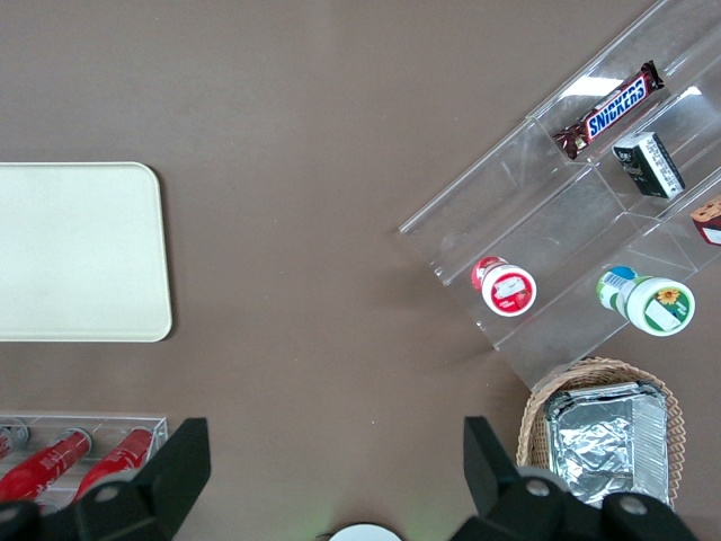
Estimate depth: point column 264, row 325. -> About 65.0 centimetres
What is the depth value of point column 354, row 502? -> About 70.7 centimetres
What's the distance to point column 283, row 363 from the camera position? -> About 66.3 centimetres
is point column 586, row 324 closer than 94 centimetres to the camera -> Yes
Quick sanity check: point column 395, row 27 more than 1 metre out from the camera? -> No
